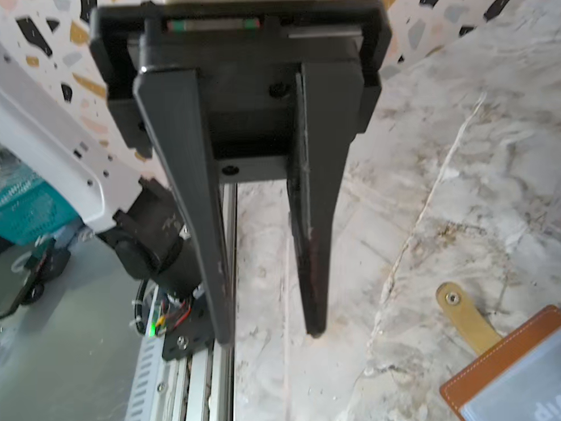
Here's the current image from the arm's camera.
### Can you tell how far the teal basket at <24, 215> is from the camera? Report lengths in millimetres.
Approximately 853 millimetres.

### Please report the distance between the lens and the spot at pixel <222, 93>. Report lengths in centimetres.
Maybe 13.2 centimetres.

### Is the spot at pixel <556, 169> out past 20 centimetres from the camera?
Yes.

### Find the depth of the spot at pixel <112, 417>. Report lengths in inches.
The spot at pixel <112, 417> sits about 16.7 inches away.

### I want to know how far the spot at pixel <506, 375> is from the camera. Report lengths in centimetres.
Approximately 25.6 centimetres.

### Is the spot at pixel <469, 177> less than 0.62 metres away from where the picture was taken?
Yes.

